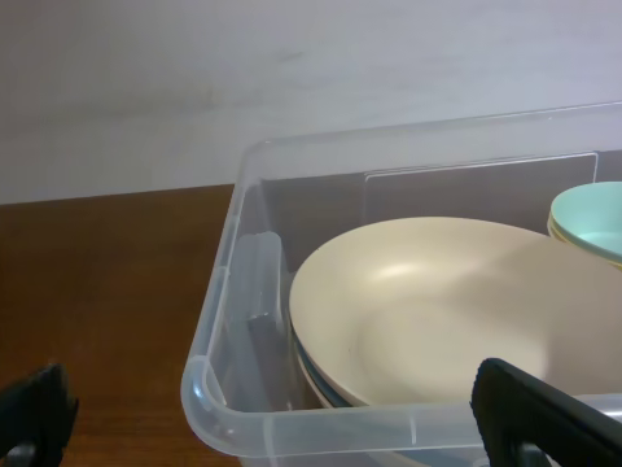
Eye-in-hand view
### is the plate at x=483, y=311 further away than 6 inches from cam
Yes.

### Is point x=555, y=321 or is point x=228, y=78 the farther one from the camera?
Point x=228, y=78.

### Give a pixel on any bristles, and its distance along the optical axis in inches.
Bristles not visible.

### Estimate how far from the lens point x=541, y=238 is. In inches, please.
12.3 inches.

